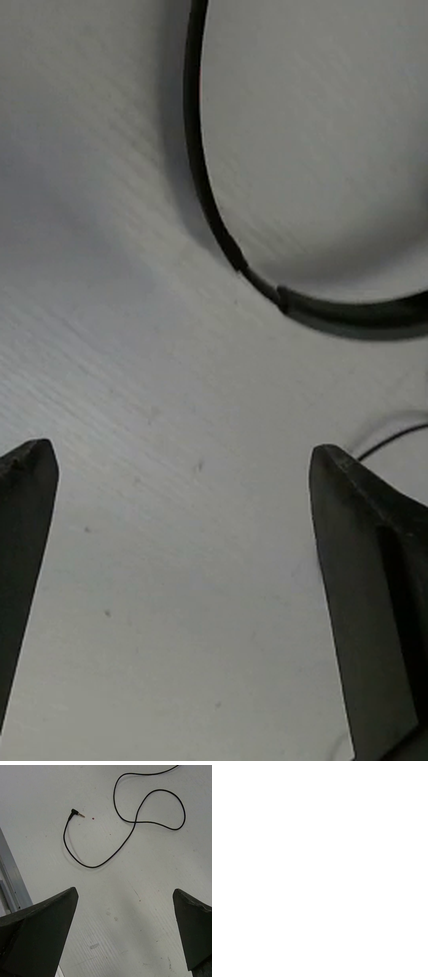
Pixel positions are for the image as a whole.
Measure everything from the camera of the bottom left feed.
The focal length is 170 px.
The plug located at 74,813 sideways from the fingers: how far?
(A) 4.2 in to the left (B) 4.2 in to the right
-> (A) 4.2 in to the left
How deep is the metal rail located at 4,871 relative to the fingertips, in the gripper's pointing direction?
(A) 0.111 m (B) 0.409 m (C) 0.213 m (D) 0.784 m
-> (A) 0.111 m
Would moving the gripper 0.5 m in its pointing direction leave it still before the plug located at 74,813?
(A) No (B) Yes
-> (A) No
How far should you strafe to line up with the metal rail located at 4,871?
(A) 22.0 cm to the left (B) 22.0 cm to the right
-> (A) 22.0 cm to the left
